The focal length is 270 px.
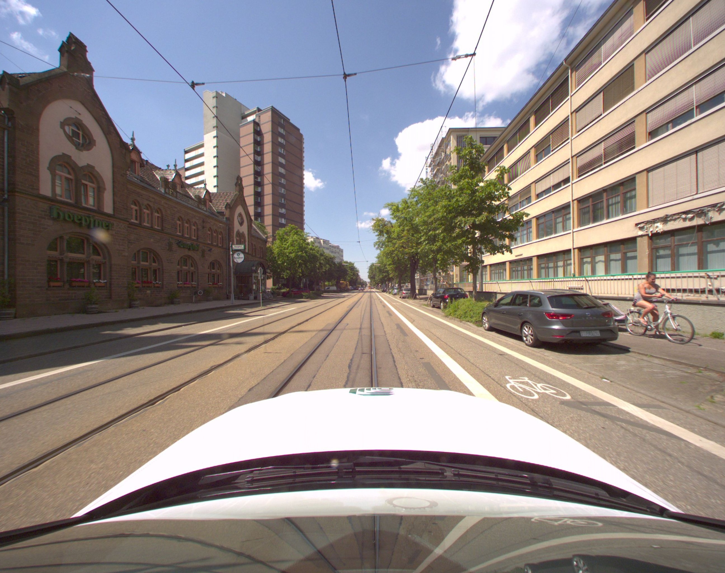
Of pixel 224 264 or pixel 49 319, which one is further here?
pixel 224 264

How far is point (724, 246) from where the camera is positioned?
46.7 ft

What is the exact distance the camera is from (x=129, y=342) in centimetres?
815

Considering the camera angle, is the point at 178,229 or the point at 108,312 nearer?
the point at 108,312

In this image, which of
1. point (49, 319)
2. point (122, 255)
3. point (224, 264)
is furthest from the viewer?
point (224, 264)

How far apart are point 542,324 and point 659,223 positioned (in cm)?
1790

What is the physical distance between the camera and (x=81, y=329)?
10.2 m

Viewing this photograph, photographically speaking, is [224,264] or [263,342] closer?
[263,342]

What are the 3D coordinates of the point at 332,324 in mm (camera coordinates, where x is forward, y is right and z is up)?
(10898, -1398, -1593)

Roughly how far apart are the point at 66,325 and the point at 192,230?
49.5 ft

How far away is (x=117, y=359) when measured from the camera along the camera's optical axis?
19.7 ft

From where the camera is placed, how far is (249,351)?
21.5 ft

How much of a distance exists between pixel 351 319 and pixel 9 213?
48.6 feet

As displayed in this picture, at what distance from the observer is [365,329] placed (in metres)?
9.62

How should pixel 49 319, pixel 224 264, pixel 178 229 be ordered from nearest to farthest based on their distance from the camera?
pixel 49 319 < pixel 178 229 < pixel 224 264

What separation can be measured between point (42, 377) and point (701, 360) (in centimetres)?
1216

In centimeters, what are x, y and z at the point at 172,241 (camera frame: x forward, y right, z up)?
(2071, -1487, 331)

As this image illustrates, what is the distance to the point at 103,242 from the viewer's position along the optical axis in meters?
14.9

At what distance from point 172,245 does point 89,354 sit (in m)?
16.8

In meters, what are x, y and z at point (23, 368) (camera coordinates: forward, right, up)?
(5.68, -7.19, -1.72)

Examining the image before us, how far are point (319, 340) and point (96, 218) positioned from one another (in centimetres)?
1547

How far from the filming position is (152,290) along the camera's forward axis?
18.7 meters

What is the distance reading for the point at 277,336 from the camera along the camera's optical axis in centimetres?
857
